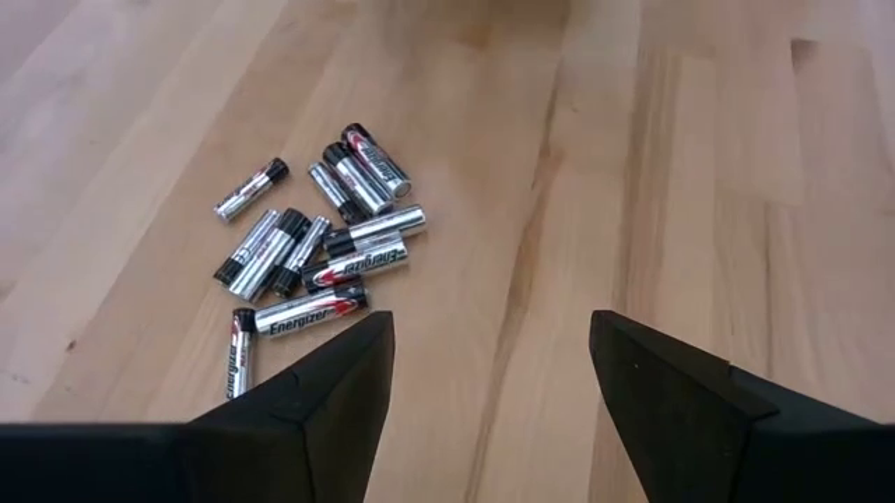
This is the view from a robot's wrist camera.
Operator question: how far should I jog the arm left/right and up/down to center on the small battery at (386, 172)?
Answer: Left: 1.7 inches, then up: 0.7 inches.
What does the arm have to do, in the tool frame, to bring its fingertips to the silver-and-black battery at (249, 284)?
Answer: Left: 4.1 inches, then down: 1.1 inches, then forward: 3.8 inches.
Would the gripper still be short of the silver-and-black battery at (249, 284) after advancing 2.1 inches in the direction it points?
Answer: Yes.
